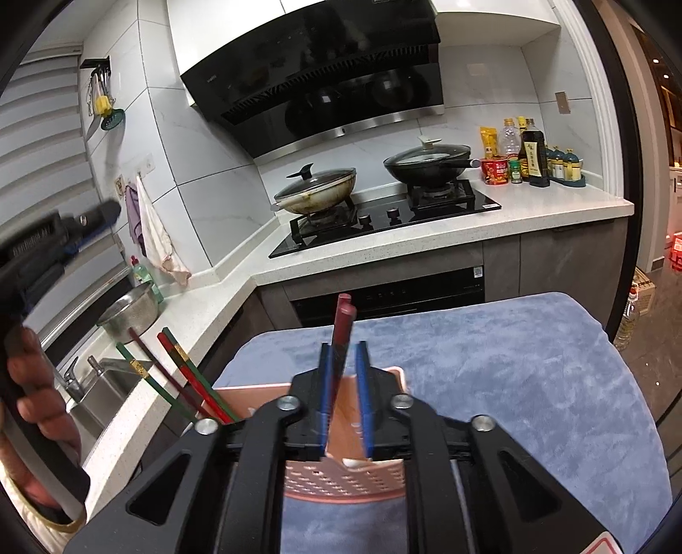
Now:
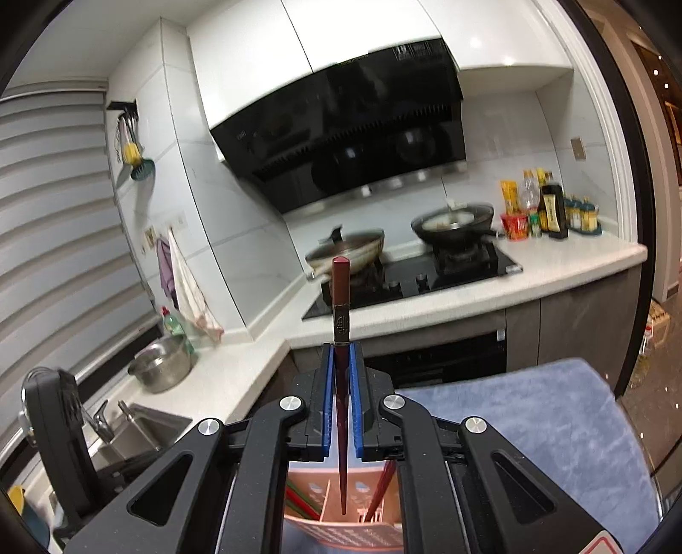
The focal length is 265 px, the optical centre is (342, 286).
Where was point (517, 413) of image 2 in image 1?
[498, 341]
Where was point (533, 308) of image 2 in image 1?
[512, 246]
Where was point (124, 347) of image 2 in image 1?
[94, 302]
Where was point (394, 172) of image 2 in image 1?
[369, 115]
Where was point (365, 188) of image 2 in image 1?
[339, 129]
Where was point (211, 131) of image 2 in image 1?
[182, 77]
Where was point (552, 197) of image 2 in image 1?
[533, 144]
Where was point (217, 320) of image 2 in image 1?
[183, 262]
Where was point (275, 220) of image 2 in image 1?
[246, 163]
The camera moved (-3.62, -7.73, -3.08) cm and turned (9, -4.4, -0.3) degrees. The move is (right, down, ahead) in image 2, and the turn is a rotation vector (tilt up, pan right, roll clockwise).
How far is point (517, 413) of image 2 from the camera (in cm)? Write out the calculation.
In image 1: (498, 341)
Lens distortion: too large to triangulate
Depth by eye ≈ 33.0 cm
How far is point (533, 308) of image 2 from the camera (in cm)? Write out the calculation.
In image 1: (512, 246)
Lens distortion: too large to triangulate
Depth by eye ≈ 61.9 cm
